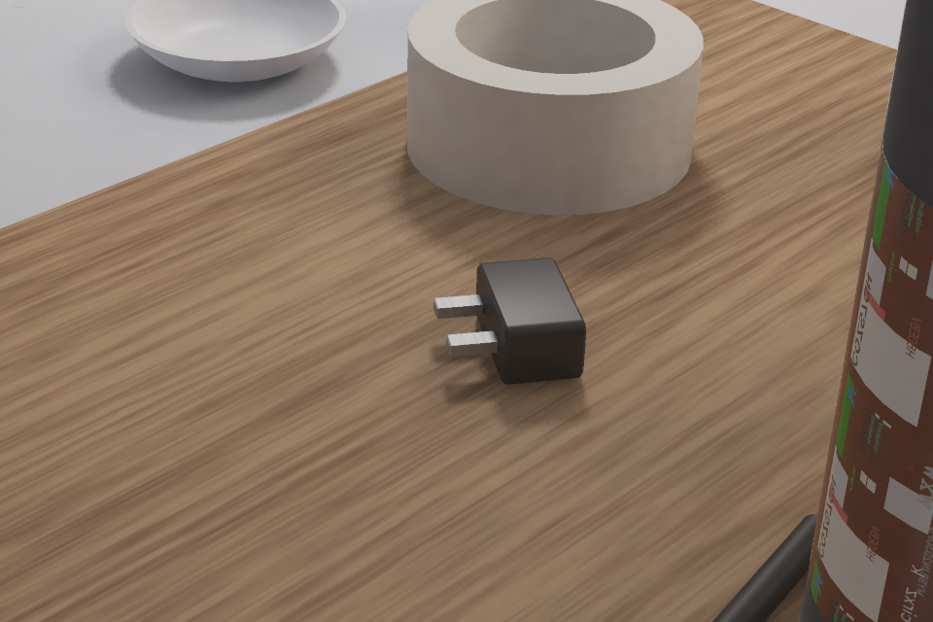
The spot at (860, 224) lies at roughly 62.3 centimeters from the camera.
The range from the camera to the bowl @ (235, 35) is 74.8 centimeters.
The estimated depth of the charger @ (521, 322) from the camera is 52.1 centimeters.
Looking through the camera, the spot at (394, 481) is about 48.6 centimeters away.
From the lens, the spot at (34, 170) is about 64.4 centimeters away.
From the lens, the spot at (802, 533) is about 45.6 centimeters away.
